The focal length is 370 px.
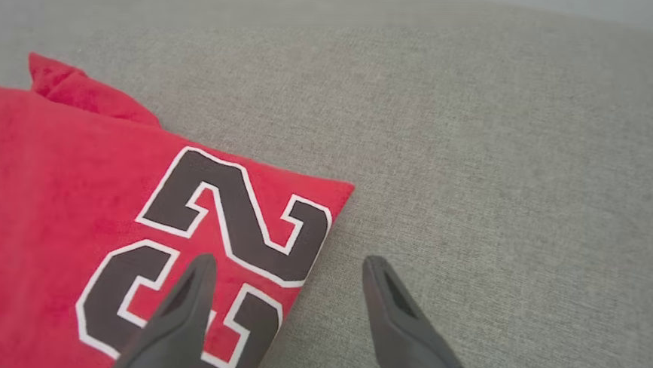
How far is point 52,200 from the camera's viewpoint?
0.508 ft

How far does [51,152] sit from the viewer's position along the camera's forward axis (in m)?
0.168

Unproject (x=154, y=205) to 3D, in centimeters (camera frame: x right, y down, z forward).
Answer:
(-7.4, 0.9, 15.3)

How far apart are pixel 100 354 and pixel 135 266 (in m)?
0.034

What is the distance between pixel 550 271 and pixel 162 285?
0.552 ft

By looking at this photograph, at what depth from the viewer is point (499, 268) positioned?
6.85 inches

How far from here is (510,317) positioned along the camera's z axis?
162 mm

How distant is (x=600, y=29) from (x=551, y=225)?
201mm

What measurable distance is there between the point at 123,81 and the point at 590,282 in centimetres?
30.3

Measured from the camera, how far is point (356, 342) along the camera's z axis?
15.6 centimetres

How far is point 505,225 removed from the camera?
188mm

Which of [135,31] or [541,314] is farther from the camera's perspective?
[135,31]

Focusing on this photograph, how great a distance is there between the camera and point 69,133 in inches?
6.84

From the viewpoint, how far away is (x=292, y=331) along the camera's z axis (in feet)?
0.521

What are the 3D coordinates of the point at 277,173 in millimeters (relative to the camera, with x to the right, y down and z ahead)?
(-23, -5, 172)

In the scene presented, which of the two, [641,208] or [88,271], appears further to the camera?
[641,208]

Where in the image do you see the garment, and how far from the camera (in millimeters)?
[52,231], 147 millimeters
